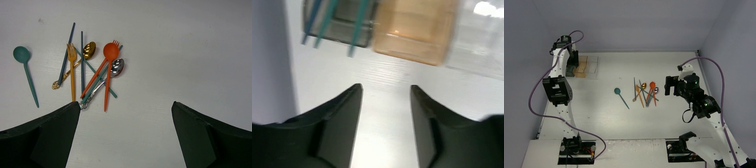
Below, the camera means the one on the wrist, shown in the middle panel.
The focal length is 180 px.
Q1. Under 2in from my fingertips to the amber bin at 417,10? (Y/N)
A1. N.

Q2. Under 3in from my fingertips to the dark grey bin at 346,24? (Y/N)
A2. N.

